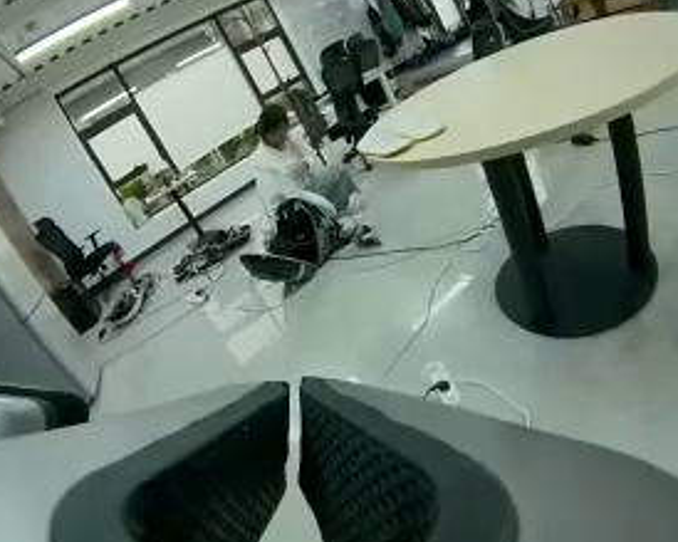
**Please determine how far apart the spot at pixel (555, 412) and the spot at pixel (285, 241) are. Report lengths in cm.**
175 centimeters.

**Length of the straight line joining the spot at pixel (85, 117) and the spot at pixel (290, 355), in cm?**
460 centimeters.

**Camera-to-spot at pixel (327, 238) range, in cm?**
228 centimeters.

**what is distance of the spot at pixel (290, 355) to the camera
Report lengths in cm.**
170 centimeters.

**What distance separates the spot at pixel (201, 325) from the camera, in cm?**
234 centimeters.

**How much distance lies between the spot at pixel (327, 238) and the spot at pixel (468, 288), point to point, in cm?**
101 centimeters.

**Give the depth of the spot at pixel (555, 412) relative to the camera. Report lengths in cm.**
95 centimeters.

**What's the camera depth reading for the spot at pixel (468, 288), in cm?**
151 centimeters.

